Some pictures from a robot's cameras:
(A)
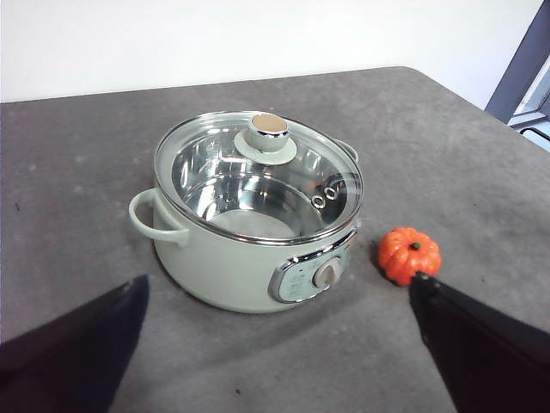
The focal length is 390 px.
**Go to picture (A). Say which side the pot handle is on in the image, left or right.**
left

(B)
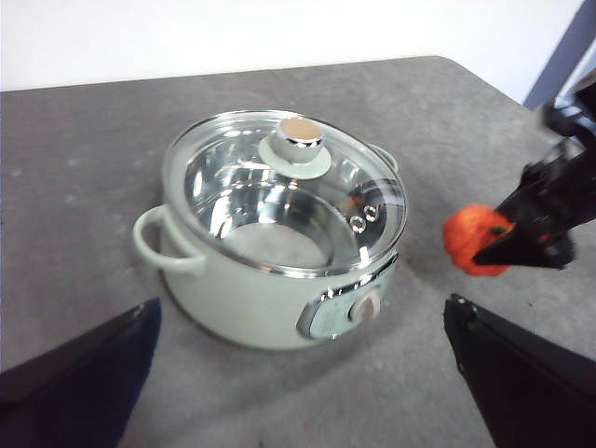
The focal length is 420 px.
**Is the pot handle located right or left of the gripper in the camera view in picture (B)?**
left

